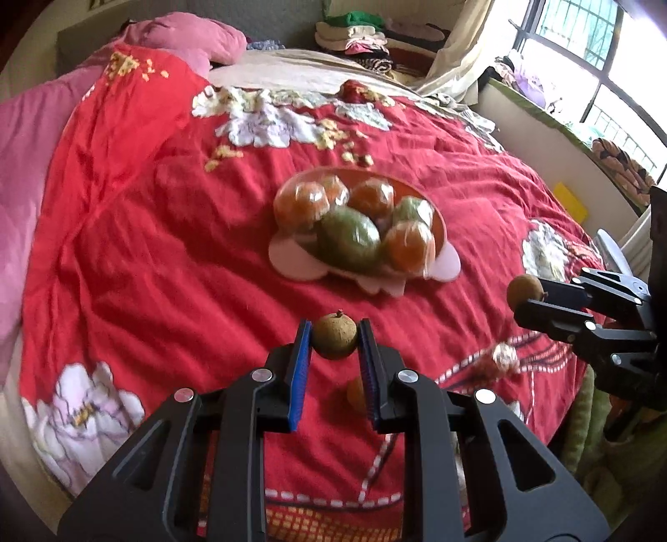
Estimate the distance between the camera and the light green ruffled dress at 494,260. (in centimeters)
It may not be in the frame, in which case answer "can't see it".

can't see it

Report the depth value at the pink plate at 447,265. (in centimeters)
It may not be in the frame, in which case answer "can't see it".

about 20.3 cm

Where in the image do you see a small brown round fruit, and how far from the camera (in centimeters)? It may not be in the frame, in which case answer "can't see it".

335,338, 10.9 cm

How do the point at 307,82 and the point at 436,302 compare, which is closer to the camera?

the point at 436,302

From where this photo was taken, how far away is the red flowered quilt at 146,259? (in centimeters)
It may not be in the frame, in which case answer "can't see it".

about 16.3 cm

